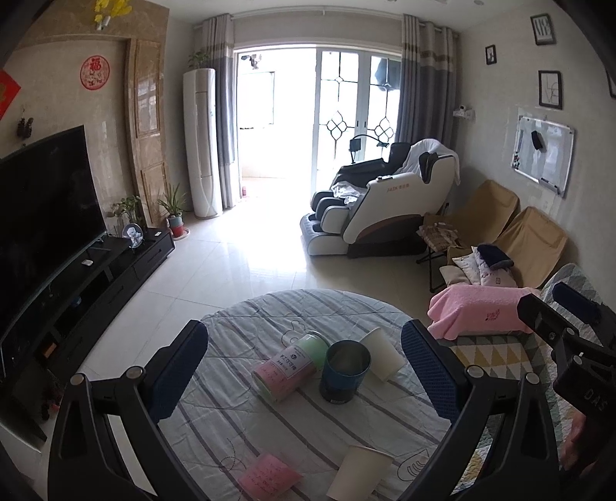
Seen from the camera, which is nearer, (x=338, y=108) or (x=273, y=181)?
(x=338, y=108)

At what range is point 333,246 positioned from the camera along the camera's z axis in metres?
1.912

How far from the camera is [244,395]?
0.339m

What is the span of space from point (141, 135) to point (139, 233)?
34.53 inches

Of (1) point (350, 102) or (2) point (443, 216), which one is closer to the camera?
(2) point (443, 216)

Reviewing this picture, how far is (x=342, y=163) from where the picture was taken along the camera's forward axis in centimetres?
265.5

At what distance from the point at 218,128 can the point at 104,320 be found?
87.48 inches

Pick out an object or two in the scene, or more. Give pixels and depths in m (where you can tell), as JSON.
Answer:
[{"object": "blue tin", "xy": [343, 371]}, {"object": "pink notepad", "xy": [270, 473]}, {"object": "pink-green canister", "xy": [290, 364], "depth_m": 0.337}]

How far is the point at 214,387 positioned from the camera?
0.344 m

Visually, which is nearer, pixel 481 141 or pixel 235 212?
pixel 481 141

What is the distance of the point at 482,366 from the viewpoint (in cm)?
66.2

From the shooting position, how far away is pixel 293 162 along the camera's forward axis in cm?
332.5

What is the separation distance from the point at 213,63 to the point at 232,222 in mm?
1883

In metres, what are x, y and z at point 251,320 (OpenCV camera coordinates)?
(-0.109, 0.142, 0.485)

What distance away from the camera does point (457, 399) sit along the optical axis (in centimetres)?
5.5

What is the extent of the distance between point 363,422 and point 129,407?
0.372 metres

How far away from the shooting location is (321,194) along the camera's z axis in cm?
207.9

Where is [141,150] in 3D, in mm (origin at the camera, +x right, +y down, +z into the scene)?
(-1410, -901, 1575)
